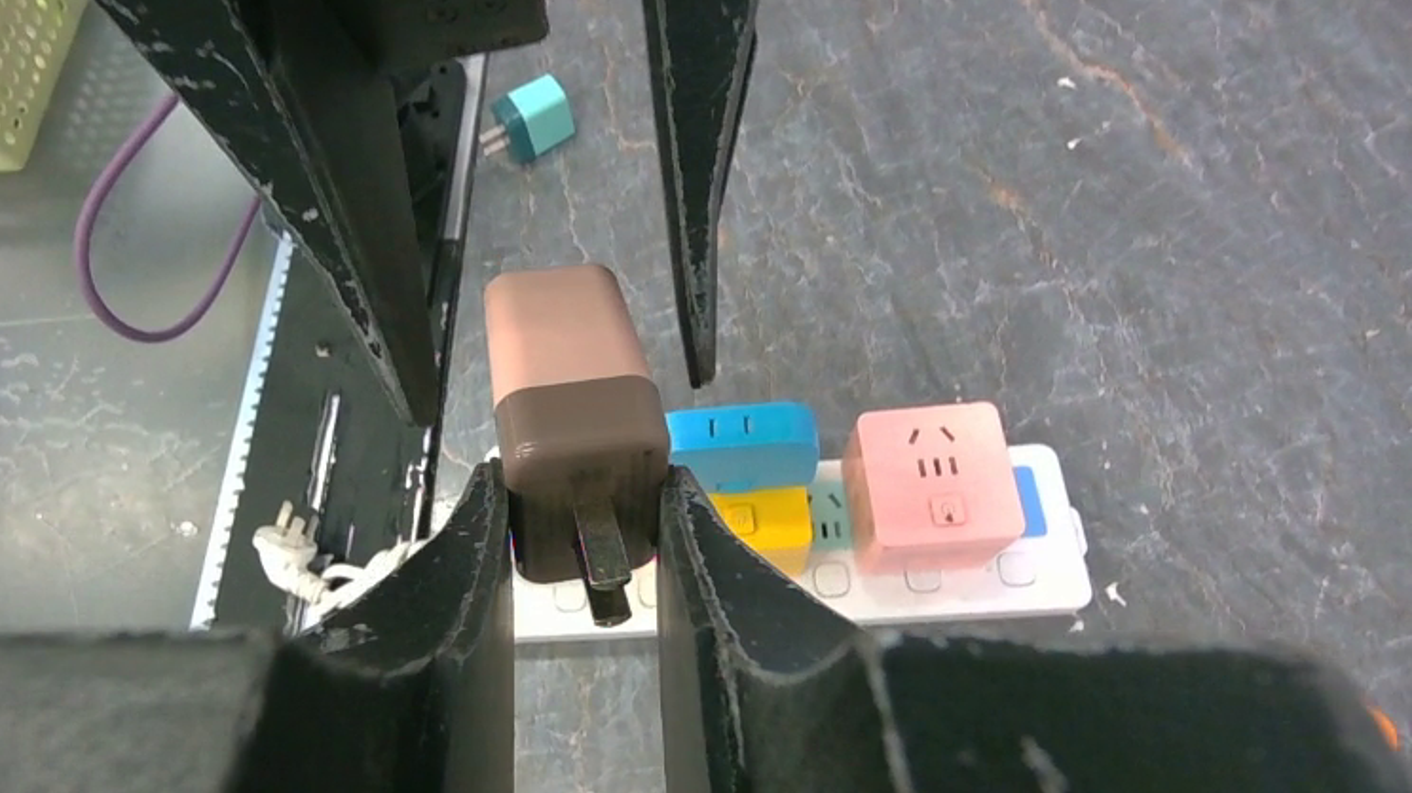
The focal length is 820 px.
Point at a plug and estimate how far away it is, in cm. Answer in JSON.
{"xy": [532, 112], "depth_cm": 51.9}
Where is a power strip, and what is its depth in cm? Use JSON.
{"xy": [1035, 581], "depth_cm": 37.2}
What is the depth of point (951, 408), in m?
0.35
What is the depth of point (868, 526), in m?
0.35
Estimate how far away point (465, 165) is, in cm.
56.1
